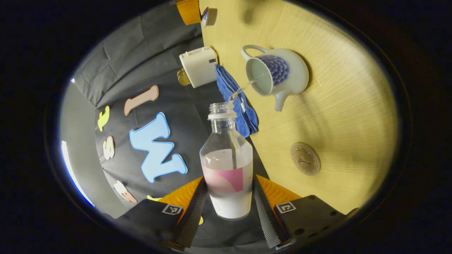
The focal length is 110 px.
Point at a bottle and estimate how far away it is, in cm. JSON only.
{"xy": [226, 150], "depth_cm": 10.3}
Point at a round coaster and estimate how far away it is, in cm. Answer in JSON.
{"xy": [305, 157], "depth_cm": 20.5}
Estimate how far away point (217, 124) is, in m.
0.110
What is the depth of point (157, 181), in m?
0.480
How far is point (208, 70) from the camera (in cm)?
46.4
